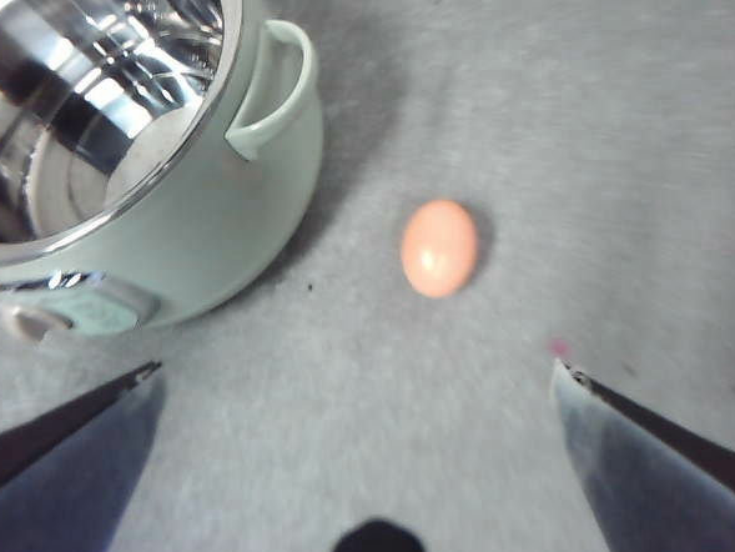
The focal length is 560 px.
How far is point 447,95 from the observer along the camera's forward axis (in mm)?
390

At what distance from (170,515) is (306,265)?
173 mm

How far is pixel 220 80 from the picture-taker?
0.266 meters

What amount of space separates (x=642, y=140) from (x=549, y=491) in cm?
21.1

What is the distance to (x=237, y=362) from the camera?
36.7cm

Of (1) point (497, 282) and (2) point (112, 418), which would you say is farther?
(1) point (497, 282)

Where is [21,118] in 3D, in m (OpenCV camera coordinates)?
(-0.225, -0.103, 0.368)

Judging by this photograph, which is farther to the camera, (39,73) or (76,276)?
(39,73)

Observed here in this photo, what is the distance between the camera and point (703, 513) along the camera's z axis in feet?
0.278

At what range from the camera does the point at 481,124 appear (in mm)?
375

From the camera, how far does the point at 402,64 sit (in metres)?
0.410

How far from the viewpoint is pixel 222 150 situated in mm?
273

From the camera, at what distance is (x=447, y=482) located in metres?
0.307

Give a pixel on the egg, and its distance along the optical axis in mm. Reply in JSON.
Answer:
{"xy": [438, 246], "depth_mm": 317}

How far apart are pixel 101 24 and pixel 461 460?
0.352 m

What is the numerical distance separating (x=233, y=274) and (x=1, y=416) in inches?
8.48

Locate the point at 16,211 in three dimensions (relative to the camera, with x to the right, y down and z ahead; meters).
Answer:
(-0.222, -0.041, 0.359)
